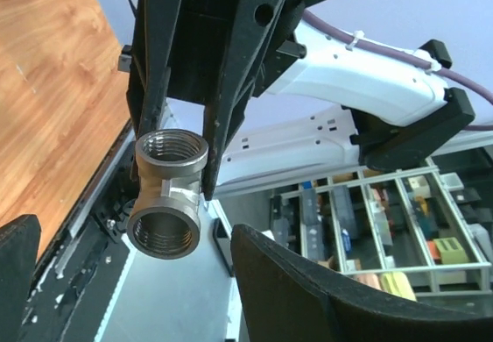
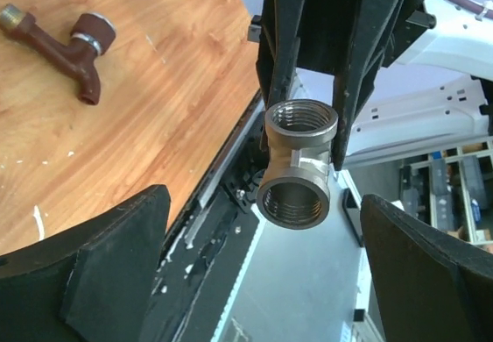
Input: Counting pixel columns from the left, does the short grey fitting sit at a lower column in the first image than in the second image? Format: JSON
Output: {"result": "yes"}
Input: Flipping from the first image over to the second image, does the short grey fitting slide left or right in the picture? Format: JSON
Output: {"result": "right"}
